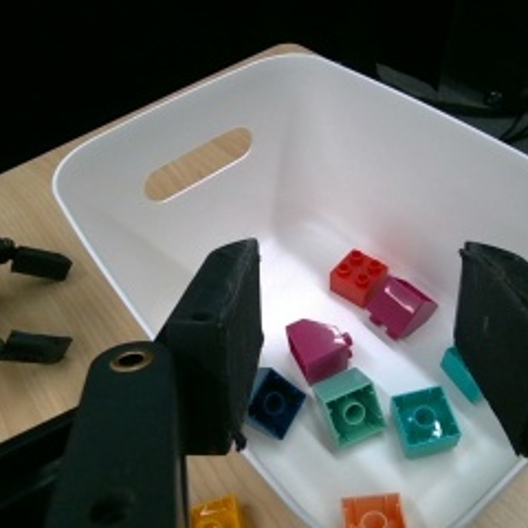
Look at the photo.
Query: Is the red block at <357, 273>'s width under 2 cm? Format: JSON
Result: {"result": false}
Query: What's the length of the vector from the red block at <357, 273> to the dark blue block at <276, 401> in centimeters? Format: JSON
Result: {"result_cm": 10.8}
